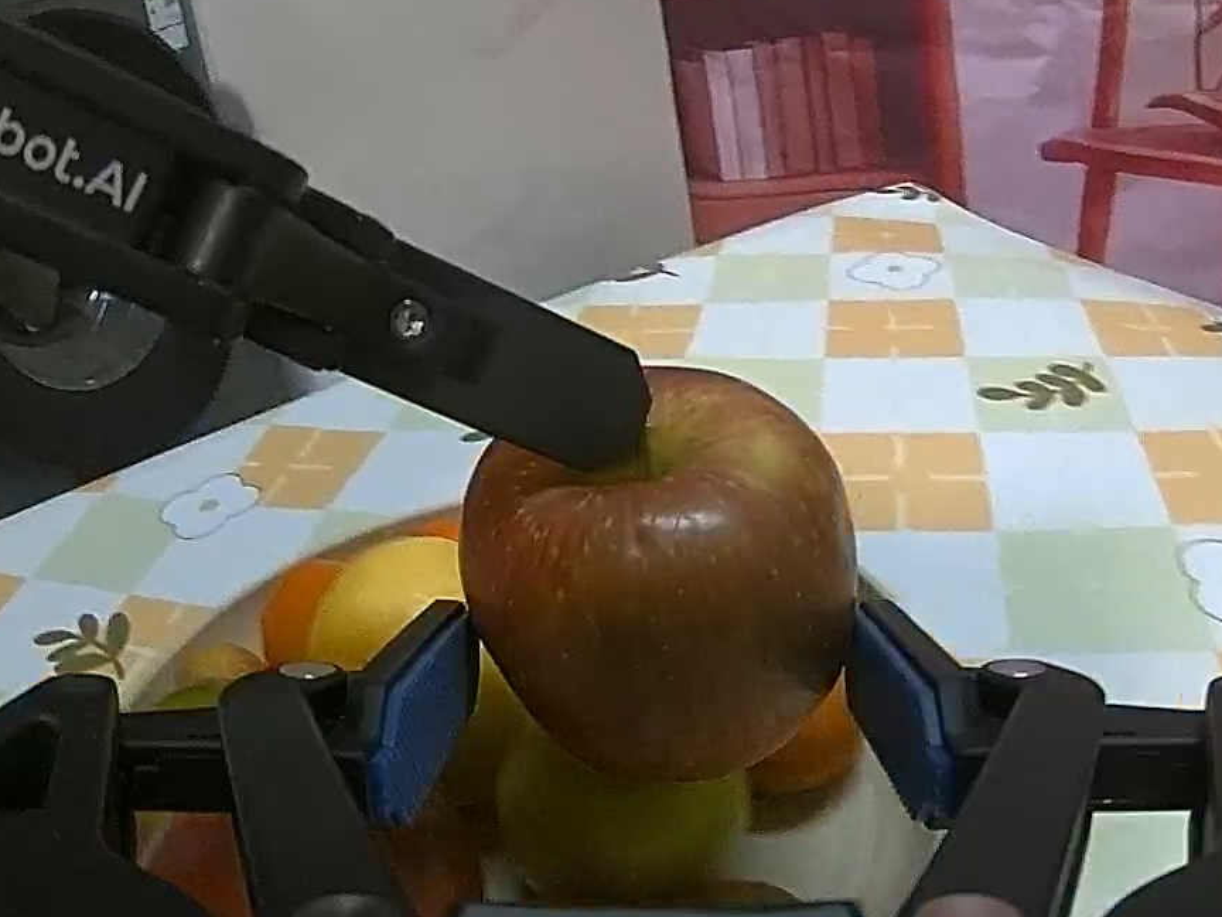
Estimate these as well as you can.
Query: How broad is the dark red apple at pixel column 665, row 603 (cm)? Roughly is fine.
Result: about 5 cm
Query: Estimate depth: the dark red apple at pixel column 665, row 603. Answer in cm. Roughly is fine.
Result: about 12 cm
